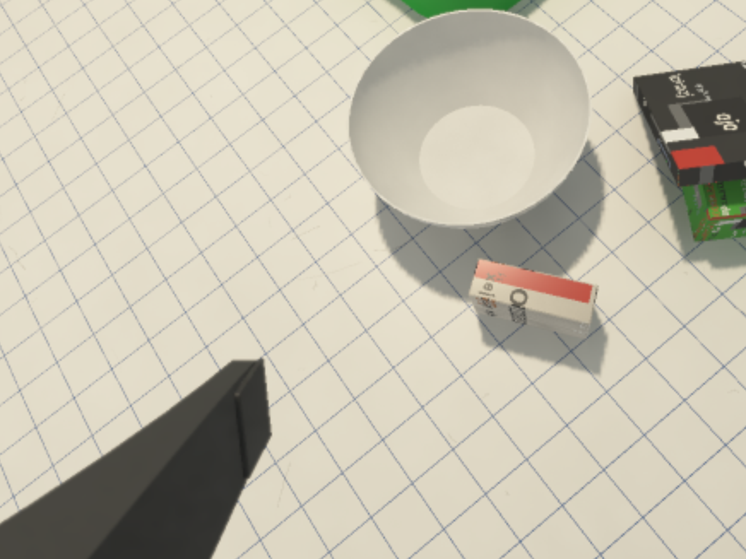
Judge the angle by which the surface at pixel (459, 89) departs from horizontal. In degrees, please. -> 52 degrees
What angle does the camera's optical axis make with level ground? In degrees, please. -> 68 degrees
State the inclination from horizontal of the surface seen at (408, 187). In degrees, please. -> 54 degrees
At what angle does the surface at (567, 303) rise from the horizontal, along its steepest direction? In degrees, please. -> 0 degrees
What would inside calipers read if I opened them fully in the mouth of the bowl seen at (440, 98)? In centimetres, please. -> 14.0cm
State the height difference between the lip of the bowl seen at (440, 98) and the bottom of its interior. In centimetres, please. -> 5.9cm
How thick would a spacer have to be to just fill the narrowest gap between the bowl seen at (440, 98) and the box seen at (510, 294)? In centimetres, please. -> 1.7cm
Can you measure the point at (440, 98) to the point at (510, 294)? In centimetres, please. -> 15.6cm
